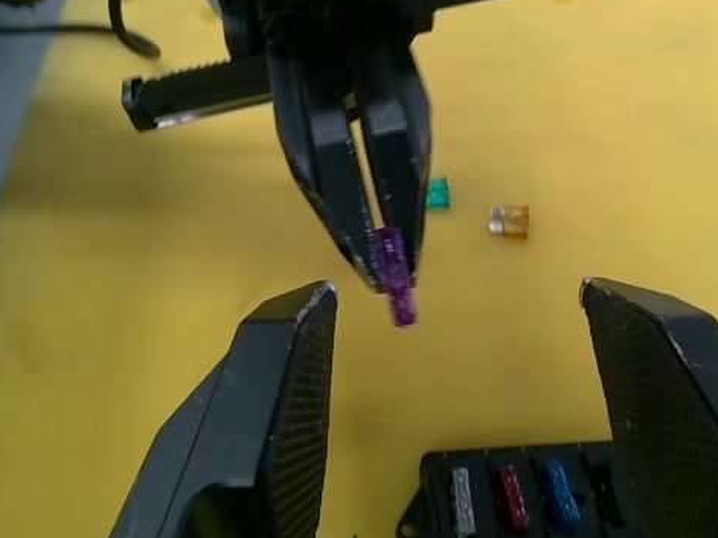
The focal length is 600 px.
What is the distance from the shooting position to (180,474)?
0.06 meters

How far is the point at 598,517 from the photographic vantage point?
181 mm

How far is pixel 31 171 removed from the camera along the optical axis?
0.989 ft

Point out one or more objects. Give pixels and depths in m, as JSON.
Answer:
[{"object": "purple fuse", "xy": [400, 285], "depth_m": 0.119}, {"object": "fuse box", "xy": [529, 511], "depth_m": 0.184}]

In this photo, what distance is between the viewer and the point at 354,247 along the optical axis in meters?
0.12

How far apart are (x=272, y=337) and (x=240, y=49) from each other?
103mm

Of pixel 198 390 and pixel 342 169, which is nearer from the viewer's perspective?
pixel 198 390

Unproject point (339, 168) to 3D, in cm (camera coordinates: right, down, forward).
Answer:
(-0.4, -2.2, 13.1)

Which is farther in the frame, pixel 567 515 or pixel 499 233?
pixel 499 233

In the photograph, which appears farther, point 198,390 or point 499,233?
point 499,233

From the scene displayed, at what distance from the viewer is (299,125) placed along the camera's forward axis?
138 mm

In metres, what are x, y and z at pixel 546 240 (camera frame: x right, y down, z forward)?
(0.088, -0.014, 0.276)

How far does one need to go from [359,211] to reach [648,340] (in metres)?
0.07

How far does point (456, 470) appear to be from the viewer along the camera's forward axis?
189 millimetres

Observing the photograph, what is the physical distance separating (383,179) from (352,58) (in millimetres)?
36

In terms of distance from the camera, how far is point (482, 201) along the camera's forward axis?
291 millimetres

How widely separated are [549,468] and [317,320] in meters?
0.12

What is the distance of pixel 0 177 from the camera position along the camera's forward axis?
0.30 m
